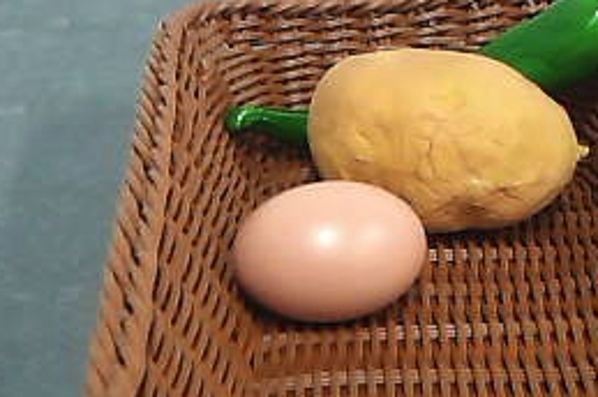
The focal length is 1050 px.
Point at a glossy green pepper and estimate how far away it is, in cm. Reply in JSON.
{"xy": [571, 38], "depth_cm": 39.3}
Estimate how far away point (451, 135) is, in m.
0.339
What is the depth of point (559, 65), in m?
0.398
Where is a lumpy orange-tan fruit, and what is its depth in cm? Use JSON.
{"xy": [444, 132], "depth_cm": 33.9}
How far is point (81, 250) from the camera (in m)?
0.391
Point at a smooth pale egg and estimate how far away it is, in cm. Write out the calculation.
Pixel: (331, 250)
Edge pixels: (232, 251), (428, 251)
Apparent span = 428 - 232 = 196 px
Real span ~ 6.1 cm
Depth = focal length * real span / apparent span = 1050 * 6.1 / 196 = 32.7 cm
